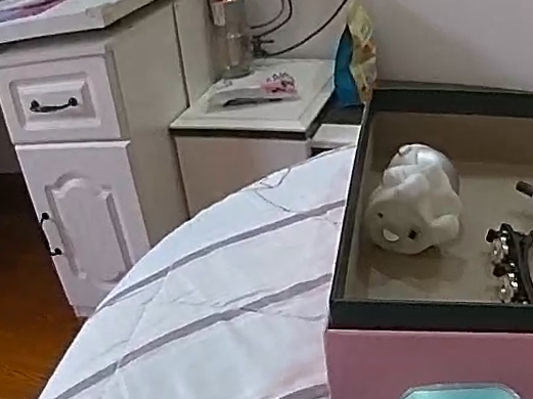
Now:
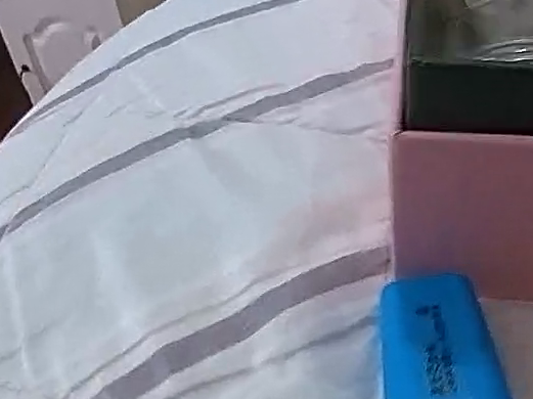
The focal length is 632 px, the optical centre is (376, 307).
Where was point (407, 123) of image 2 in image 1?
[332, 325]
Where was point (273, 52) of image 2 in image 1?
[269, 265]
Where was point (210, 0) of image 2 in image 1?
[226, 221]
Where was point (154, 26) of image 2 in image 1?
[190, 238]
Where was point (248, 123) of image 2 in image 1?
[255, 312]
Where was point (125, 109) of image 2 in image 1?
[181, 298]
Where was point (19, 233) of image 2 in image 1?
[125, 368]
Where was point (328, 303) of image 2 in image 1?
out of view
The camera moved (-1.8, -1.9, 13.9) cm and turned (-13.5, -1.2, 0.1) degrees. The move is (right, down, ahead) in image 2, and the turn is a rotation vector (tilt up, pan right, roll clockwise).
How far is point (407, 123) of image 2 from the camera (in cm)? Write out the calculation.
Same point in image 1: (332, 325)
Lens distortion: too large to triangulate
Estimated depth ≈ 10.7 cm
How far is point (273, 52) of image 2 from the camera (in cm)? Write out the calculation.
Same point in image 1: (269, 265)
Lens distortion: too large to triangulate
Estimated depth ≈ 20.1 cm
